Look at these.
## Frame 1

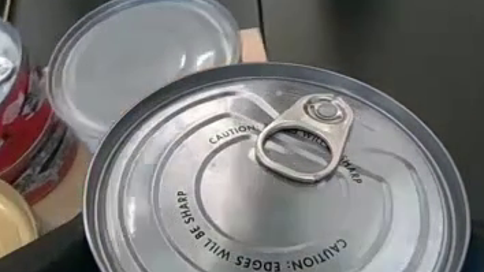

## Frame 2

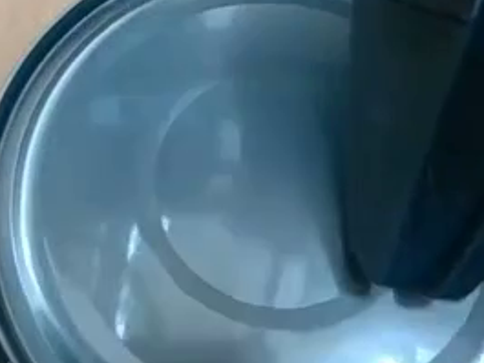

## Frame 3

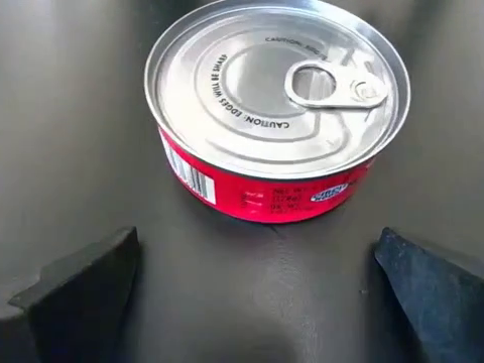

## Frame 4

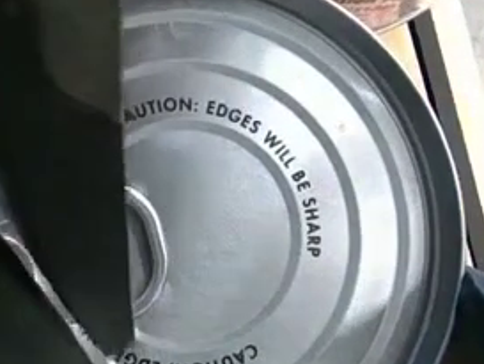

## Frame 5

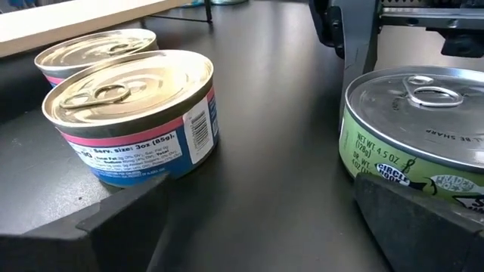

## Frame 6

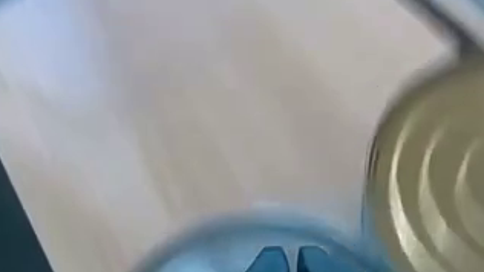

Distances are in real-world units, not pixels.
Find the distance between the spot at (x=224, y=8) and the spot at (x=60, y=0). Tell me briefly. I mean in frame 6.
approx 4 inches
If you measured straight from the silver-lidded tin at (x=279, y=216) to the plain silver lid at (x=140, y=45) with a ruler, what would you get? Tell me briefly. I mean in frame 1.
Straight line: 5 inches.
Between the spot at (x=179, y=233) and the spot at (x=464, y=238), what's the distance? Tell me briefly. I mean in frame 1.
That's roughly 2 inches.
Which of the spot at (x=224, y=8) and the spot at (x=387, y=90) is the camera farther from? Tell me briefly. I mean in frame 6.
That would be the spot at (x=224, y=8).
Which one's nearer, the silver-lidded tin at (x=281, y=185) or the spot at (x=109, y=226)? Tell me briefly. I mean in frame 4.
The spot at (x=109, y=226) sits closer.
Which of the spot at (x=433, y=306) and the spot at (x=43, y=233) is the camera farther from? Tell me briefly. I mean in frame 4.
It's the spot at (x=433, y=306).
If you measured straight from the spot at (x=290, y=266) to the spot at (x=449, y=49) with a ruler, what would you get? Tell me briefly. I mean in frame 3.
roughly 5 inches
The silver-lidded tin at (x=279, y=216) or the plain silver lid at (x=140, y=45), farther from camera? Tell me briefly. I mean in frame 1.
The plain silver lid, by depth.
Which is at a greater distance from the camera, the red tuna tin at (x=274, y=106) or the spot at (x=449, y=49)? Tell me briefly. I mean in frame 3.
The spot at (x=449, y=49) lies farther out.
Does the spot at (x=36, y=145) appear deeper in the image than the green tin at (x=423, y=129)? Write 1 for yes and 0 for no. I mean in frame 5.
1
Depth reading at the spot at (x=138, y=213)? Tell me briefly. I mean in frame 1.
4 inches, roughly.
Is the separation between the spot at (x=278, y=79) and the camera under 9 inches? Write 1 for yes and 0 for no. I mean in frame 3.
1
